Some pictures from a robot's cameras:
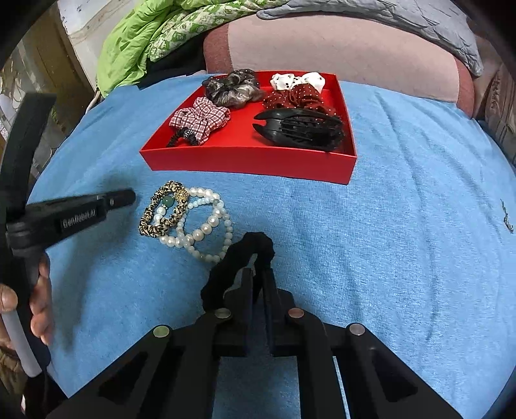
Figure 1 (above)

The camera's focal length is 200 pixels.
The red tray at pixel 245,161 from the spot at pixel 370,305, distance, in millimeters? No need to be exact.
approximately 164 mm
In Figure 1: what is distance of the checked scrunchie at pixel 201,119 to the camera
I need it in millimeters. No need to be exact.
approximately 225 mm
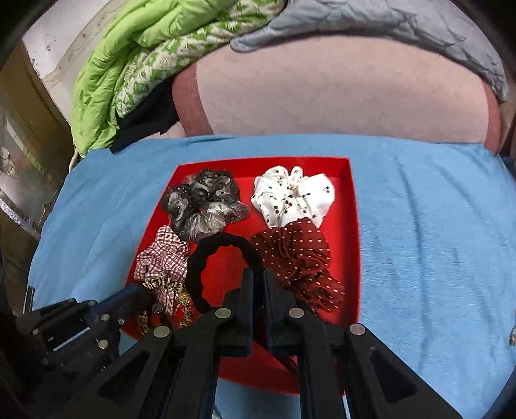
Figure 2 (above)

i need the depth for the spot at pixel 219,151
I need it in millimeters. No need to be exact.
approximately 340 mm
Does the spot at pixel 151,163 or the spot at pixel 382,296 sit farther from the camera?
the spot at pixel 151,163
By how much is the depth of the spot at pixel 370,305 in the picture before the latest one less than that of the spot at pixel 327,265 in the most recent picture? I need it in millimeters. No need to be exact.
40 mm
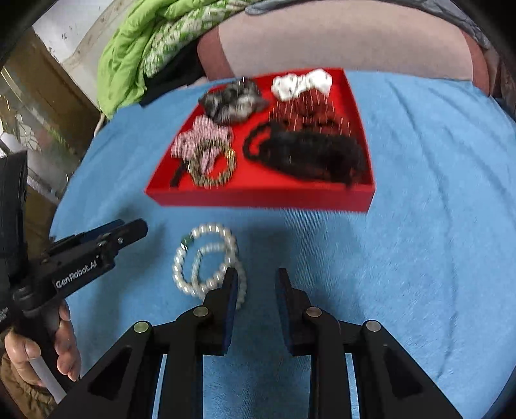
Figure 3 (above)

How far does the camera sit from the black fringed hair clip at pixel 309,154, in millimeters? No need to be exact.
approximately 158 mm
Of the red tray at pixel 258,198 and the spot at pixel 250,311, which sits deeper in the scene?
the red tray at pixel 258,198
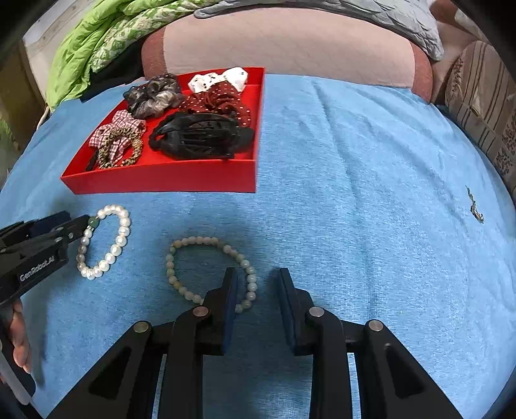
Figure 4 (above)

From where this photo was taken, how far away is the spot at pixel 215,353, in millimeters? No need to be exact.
approximately 65 mm
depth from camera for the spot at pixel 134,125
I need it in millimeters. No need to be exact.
approximately 190 mm
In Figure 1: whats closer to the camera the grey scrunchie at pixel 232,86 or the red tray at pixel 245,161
the red tray
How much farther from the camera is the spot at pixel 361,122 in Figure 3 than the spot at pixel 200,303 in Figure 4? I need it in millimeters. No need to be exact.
30 mm
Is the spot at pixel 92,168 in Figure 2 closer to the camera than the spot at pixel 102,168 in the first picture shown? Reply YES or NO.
NO
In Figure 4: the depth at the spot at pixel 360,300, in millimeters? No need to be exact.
approximately 113 mm
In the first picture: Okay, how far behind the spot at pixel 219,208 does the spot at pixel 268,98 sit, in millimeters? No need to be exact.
approximately 54 mm
